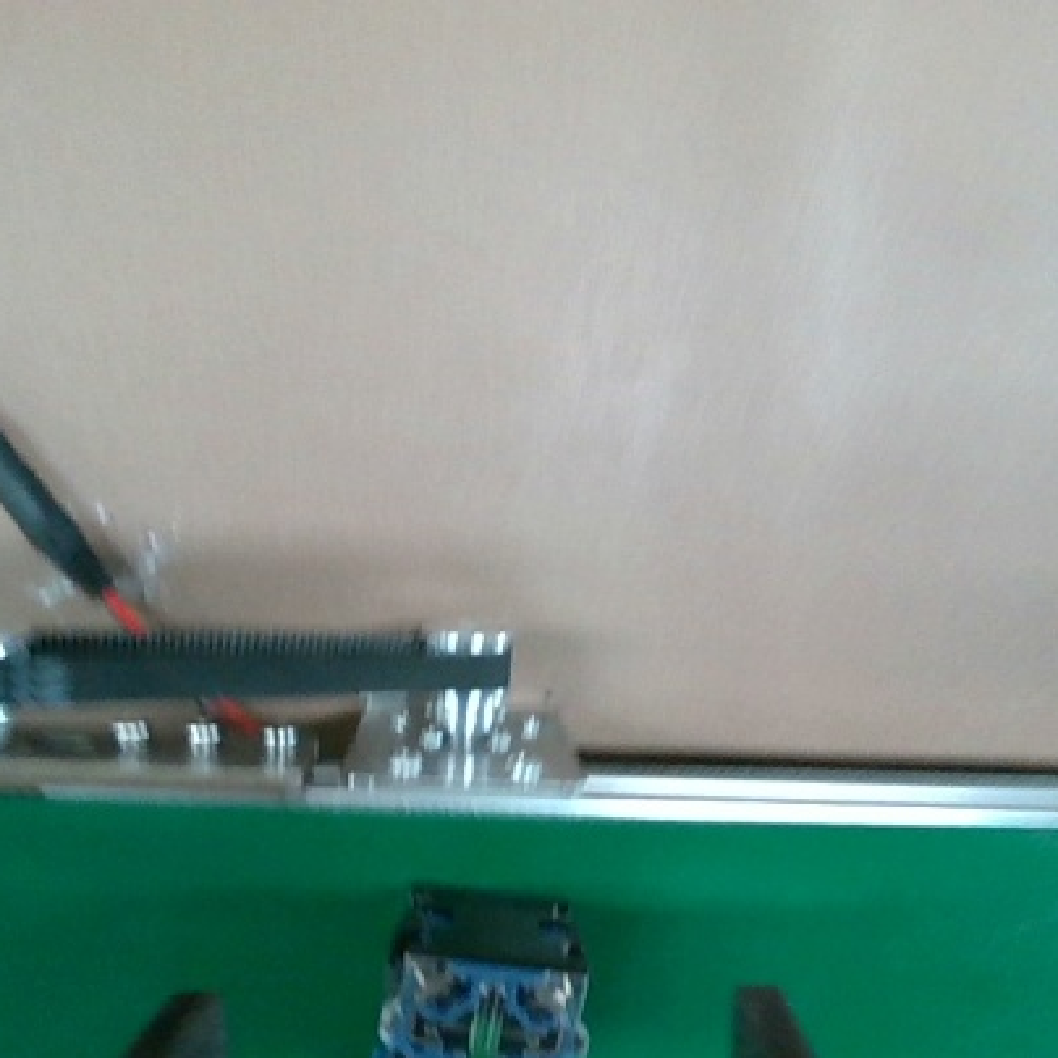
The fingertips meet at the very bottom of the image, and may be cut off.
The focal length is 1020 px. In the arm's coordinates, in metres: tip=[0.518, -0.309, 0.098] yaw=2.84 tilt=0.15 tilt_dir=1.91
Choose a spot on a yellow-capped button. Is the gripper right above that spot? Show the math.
Yellow-capped button: at (480, 1035)
Where the gripper would land: (479, 981)
Gap right in the image ≈ -0.001 m
Gap up in the image ≈ -0.008 m
Image right, in the arm's axes = (cos(yaw), sin(yaw)) = (cos(2.84), sin(2.84)) = (-0.955, 0.297)
Image up, in the arm's axes = (-sin(yaw), cos(yaw)) = (-0.297, -0.955)
Move = gap right × image right + gap up × image up = -0.001 × (-0.955, 0.297) + (-0.008) × (-0.297, -0.955) = (0.003, 0.007) m
Goal = tip + move = (0.518, -0.309) + (0.003, 0.007) = (0.521, -0.302) m
Length of the move = √(0.003² + 0.007²) = 0.008 m
Lined up (within 0.02 m)? 0.008 < 0.02, so yes
